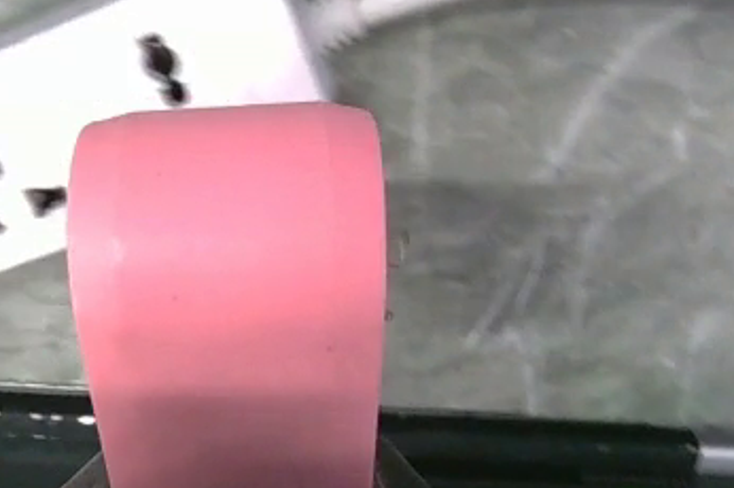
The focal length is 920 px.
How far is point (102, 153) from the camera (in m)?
0.090
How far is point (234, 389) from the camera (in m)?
0.095
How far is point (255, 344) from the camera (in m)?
0.092
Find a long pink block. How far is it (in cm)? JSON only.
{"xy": [225, 198], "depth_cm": 8.7}
